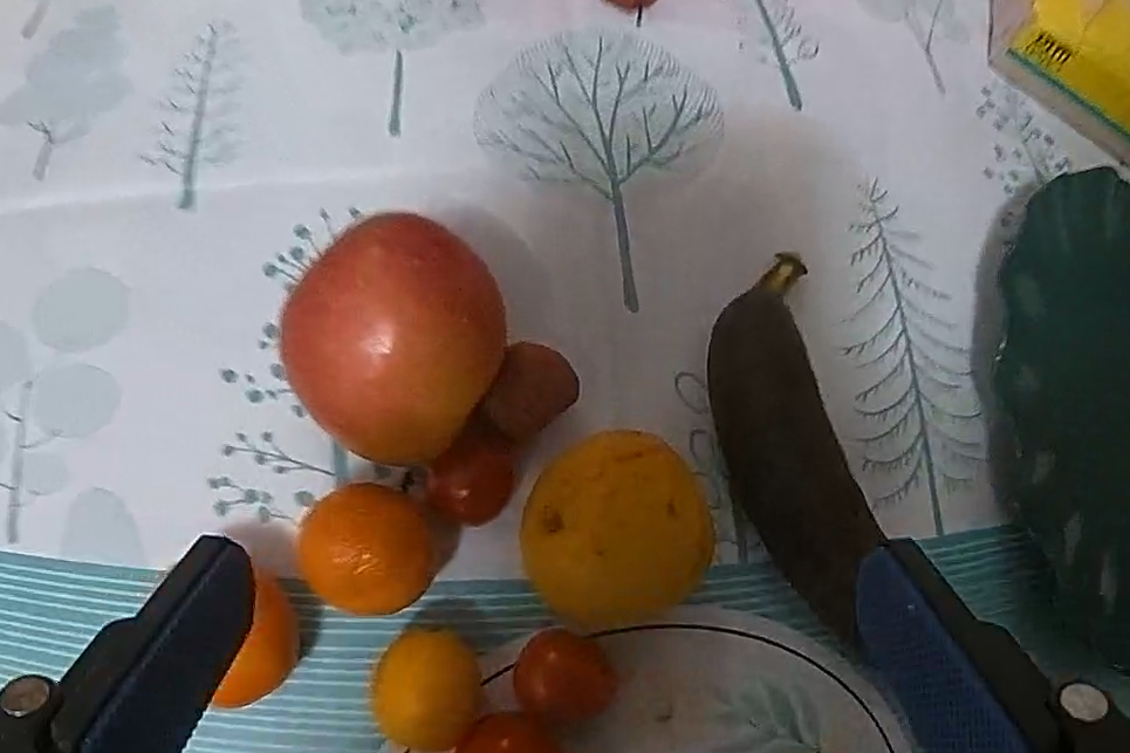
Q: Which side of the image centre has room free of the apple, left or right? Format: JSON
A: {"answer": "right"}
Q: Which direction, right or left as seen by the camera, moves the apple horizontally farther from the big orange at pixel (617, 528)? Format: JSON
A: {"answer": "left"}
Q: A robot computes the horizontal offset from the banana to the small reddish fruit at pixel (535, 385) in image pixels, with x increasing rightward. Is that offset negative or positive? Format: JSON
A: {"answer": "negative"}
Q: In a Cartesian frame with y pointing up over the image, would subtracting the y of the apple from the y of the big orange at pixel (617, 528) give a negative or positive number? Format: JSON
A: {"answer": "negative"}
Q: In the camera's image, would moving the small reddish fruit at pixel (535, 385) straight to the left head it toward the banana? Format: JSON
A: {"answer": "no"}
